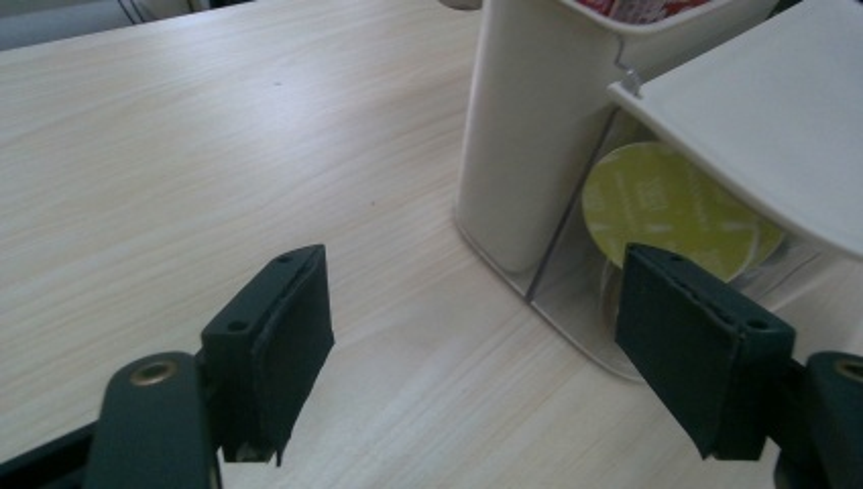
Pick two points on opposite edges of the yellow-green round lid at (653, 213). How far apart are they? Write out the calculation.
Physical span ≈ 5.2 cm
Edges: (595, 169), (733, 274)
Span in pixels = √((733 - 595)² + (274 - 169)²) = 173 px
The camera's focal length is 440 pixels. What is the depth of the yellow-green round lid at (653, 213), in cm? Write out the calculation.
Depth = focal length · physical span / span in pixels = 440 · 5.2 / 173 = 13.2 cm
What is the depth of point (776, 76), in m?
0.15
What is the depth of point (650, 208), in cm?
14.1
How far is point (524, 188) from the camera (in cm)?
18.4
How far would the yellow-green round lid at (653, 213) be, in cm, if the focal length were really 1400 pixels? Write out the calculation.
Depth = focal length · physical span / span in pixels = 1400 · 5.2 / 173 = 42.1 cm
